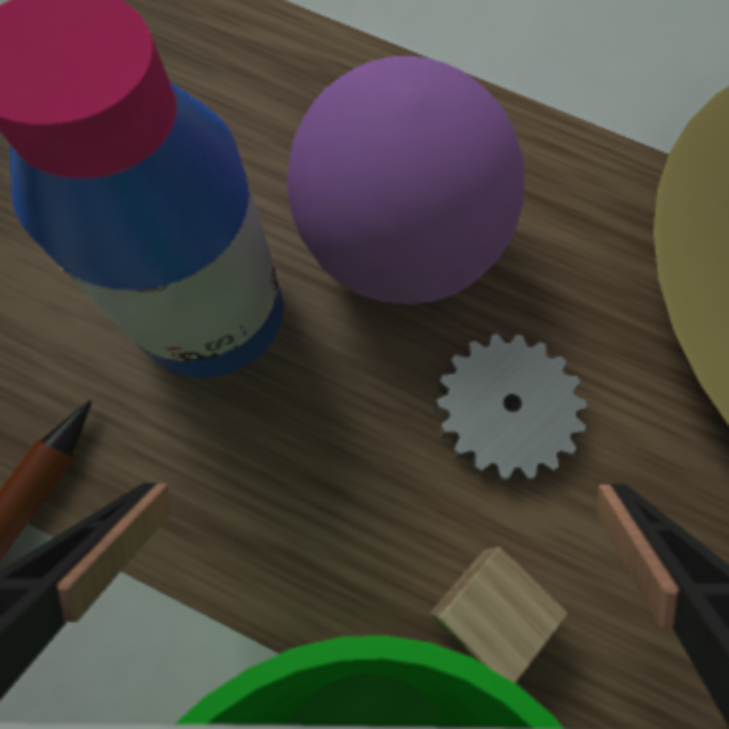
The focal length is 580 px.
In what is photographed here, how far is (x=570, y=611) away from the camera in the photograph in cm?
15.6

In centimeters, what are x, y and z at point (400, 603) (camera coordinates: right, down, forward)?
(1.0, 6.5, 15.8)

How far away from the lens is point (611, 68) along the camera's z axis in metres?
0.226

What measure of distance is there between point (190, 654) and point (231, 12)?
0.230 metres

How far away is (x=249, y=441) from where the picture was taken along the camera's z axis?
17.5 centimetres

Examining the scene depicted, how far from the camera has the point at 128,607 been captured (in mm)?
160

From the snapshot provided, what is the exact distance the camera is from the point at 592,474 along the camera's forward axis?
0.555 ft

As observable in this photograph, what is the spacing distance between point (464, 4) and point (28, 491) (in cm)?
23.8

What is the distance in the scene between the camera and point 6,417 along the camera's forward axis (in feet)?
0.585

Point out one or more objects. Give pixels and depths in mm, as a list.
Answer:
- gear [501, 429]: 165 mm
- pen [2, 518]: 158 mm
- bottle [126, 179]: 108 mm
- ball [406, 179]: 133 mm
- block [499, 613]: 136 mm

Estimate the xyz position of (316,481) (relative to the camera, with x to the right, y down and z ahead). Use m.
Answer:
(-0.013, 0.034, 0.170)

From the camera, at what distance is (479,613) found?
0.447ft

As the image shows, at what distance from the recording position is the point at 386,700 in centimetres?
14.7
